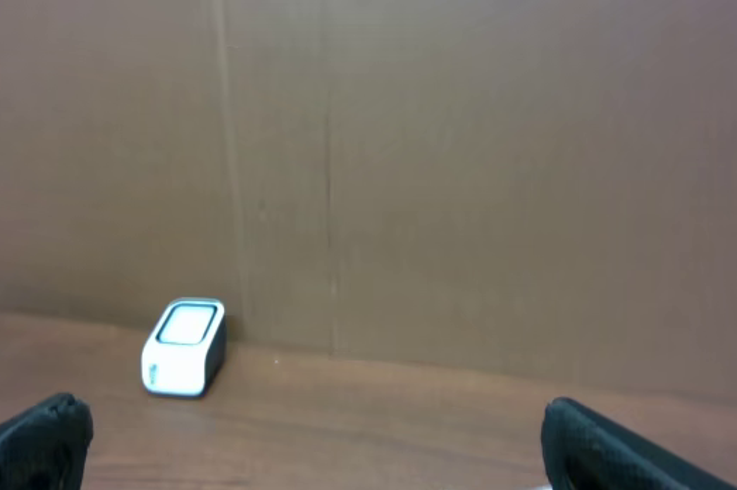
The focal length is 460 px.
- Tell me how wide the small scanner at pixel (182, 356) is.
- 109 millimetres.
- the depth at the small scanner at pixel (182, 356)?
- 600 millimetres.
